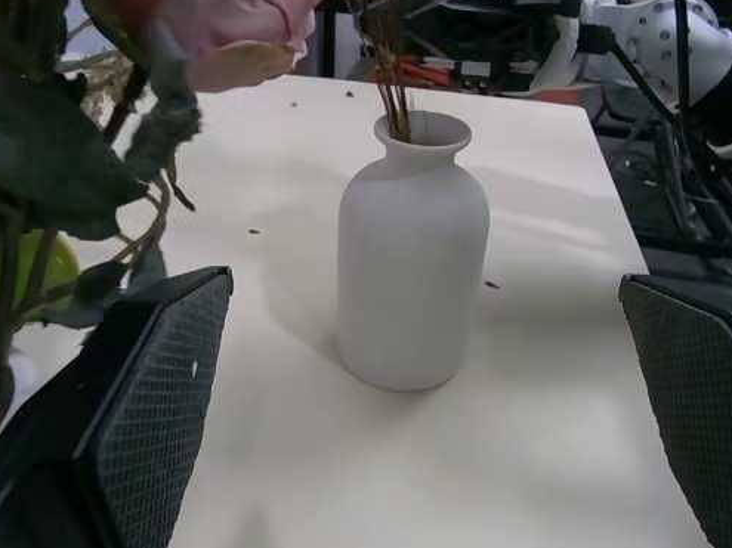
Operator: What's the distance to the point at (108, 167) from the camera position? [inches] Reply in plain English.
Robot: Estimated at 4.4 in.
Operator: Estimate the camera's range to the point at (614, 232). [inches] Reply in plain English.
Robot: Looks like 19.1 in.
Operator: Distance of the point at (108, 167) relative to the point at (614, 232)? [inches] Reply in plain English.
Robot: They're about 17.9 in apart.
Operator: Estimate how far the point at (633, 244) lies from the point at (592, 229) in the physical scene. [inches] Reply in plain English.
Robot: My estimate is 1.4 in.
